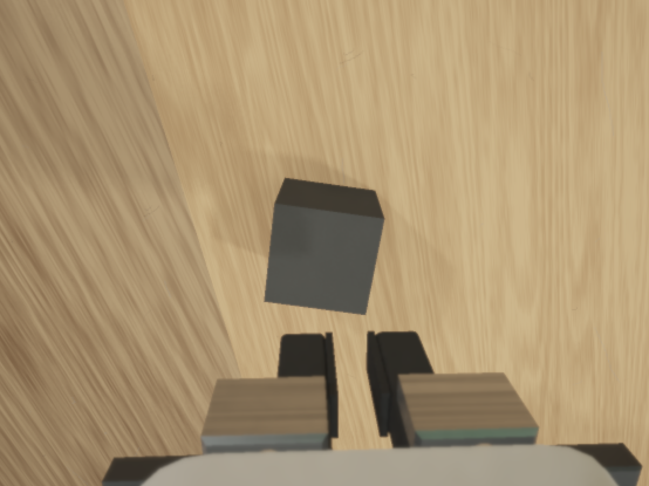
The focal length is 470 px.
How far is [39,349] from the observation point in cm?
22.2

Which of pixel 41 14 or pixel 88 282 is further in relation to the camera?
pixel 88 282

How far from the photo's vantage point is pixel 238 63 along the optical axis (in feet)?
0.573

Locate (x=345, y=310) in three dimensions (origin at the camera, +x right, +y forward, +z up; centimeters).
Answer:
(0.7, 16.9, -2.5)

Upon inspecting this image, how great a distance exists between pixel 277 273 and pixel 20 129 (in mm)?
119

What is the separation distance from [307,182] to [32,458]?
210 millimetres

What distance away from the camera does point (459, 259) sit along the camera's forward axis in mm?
201

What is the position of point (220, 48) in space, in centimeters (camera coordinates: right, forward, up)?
(-3.8, 17.3, 7.1)

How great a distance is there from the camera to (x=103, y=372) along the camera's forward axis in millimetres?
226

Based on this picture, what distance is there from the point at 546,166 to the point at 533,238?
3.0 centimetres

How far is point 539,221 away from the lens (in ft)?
0.639

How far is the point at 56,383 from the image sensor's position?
9.00 inches

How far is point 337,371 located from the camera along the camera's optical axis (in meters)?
0.223

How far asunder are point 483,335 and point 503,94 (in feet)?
0.346

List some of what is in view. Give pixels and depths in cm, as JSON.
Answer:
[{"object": "cube", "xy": [323, 246], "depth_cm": 16.0}]

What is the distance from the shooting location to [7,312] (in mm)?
215
